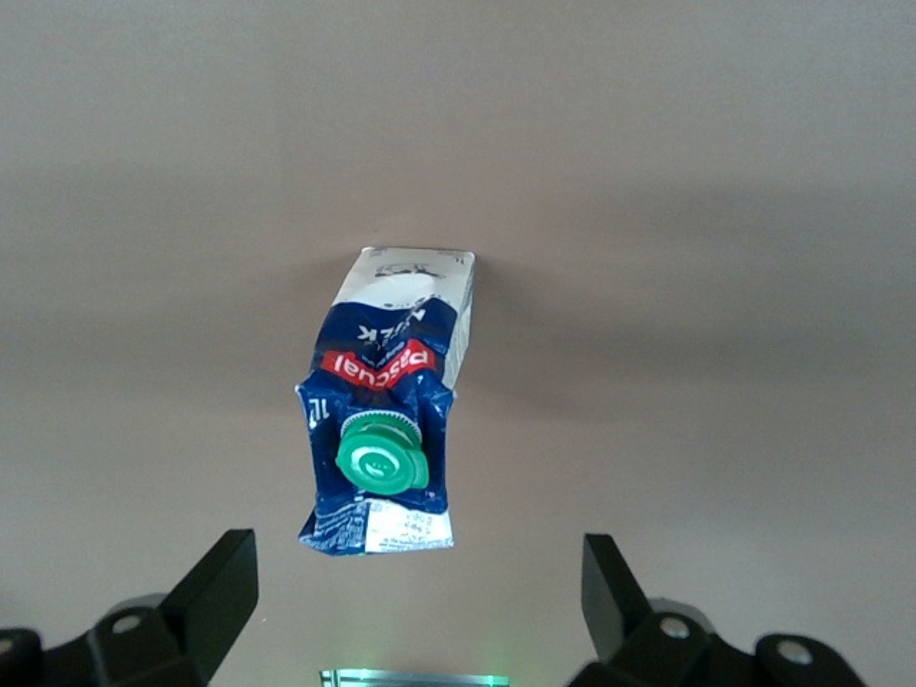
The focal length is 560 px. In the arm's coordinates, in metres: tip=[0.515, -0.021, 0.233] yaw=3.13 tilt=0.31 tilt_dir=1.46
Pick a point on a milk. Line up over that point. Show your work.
Milk: pixel (384, 431)
Where the gripper would land: (435, 448)
Offset right in the picture: about -0.017 m
Offset up in the picture: about 0.012 m
Picture right, in the arm's axes = (cos(yaw), sin(yaw)) = (cos(3.13), sin(3.13)) = (-1.000, 0.012)
Picture up, in the arm's axes = (-sin(yaw), cos(yaw)) = (-0.012, -1.000)
Move = offset right * picture right + offset up * picture up = -0.017 * (-1.000, 0.012) + 0.012 * (-0.012, -1.000) = (0.017, -0.012) m
Goal = tip + move = (0.515, -0.021) + (0.017, -0.012) = (0.532, -0.033) m
Length of the move = sqrt(0.017^2 + (-0.012)^2) = 0.021 m
Lined up to begin with (within 0.02 m)? 0.021 >= 0.02, so no
